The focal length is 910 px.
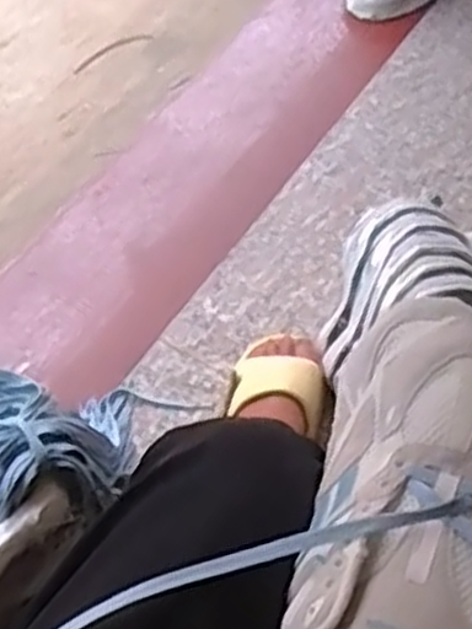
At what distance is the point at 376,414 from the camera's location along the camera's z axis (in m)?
0.495

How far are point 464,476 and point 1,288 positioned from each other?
0.762 m

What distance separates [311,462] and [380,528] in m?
0.087

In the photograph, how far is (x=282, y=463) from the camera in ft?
1.671

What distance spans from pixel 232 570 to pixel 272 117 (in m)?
0.877

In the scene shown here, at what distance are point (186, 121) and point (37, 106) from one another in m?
0.234

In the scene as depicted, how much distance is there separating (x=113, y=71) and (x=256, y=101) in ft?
0.744

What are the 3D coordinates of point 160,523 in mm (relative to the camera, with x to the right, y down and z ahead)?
(-41, 114, 489)

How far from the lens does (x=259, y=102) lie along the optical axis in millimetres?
1251

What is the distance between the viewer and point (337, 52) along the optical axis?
1.309m

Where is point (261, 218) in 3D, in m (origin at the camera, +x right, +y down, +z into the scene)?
(0.031, -0.119, 1.147)

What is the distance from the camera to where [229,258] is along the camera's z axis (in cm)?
111.3

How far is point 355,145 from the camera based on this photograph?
1.211 metres

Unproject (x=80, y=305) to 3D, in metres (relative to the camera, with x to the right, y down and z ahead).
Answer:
(-0.184, -0.010, 1.082)

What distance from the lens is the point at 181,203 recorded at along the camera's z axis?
1.153 meters

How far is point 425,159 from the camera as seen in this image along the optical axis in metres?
1.193

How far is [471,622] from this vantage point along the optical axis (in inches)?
16.44
